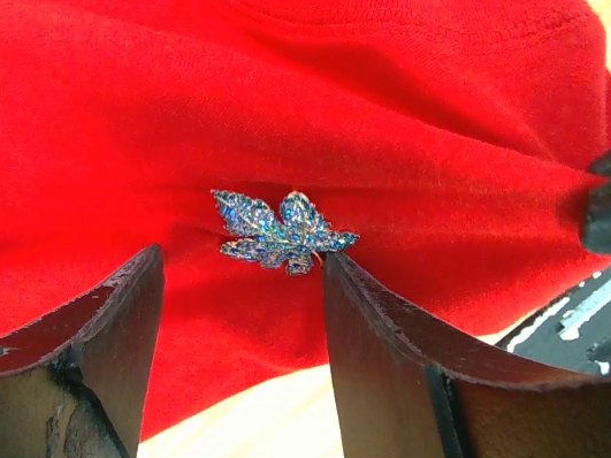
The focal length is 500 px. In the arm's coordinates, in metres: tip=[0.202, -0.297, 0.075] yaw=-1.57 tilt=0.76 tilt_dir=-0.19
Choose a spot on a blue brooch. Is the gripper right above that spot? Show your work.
Blue brooch: pixel (297, 237)
Going straight down, the gripper lands at: (235, 249)
Offset right in the image ≈ 0.015 m
Offset up in the image ≈ 0.008 m
Image right, in the arm's axes = (cos(yaw), sin(yaw)) = (cos(-1.57), sin(-1.57)) = (0.001, -1.000)
Image up, in the arm's axes = (-sin(yaw), cos(yaw)) = (1.000, 0.001)
Move = offset right · image right + offset up · image up = 0.015 · (0.001, -1.000) + 0.008 · (1.000, 0.001) = (0.008, -0.015) m
Target = tip + move = (0.202, -0.297) + (0.008, -0.015) = (0.210, -0.312) m
Length of the move = √(0.008² + (-0.015)²) = 0.017 m
Lined up (within 0.02 m)? 0.017 < 0.02, so yes
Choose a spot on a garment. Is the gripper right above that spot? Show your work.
Garment: pixel (29, 78)
Going straight down, the gripper lands at: (235, 249)
Offset right in the image ≈ -0.064 m
Offset up in the image ≈ 0.053 m
Image right, in the arm's axes = (cos(yaw), sin(yaw)) = (cos(-1.57), sin(-1.57)) = (0.001, -1.000)
Image up, in the arm's axes = (-sin(yaw), cos(yaw)) = (1.000, 0.001)
Move = offset right · image right + offset up · image up = -0.064 · (0.001, -1.000) + 0.053 · (1.000, 0.001) = (0.053, 0.064) m
Target = tip + move = (0.202, -0.297) + (0.053, 0.064) = (0.255, -0.233) m
Length of the move = √(0.053² + 0.064²) = 0.083 m
Lined up (within 0.02 m)? 0.083 ≥ 0.02, so no
